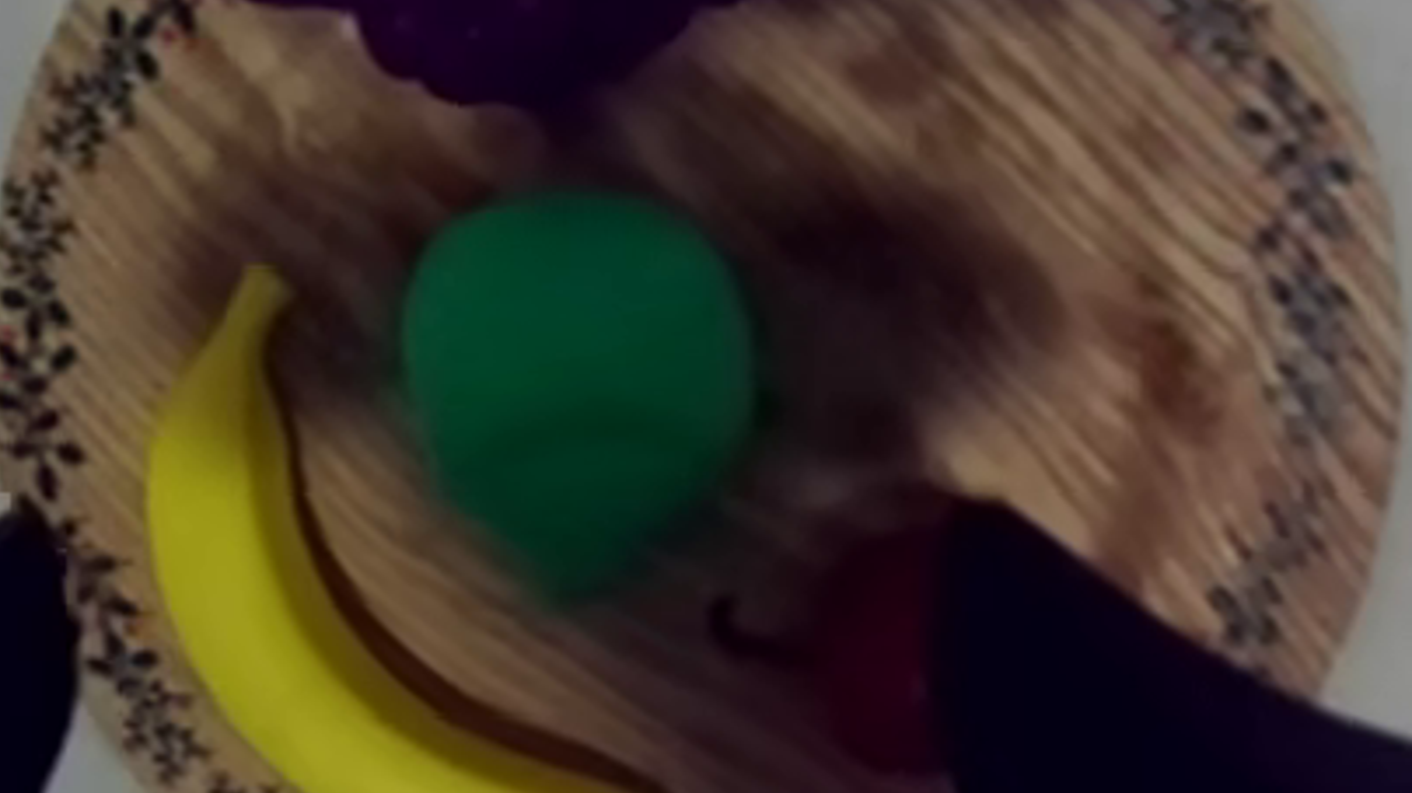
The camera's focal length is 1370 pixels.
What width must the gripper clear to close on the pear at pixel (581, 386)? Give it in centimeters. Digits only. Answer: 6.4
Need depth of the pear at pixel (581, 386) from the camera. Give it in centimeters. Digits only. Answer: 21.7
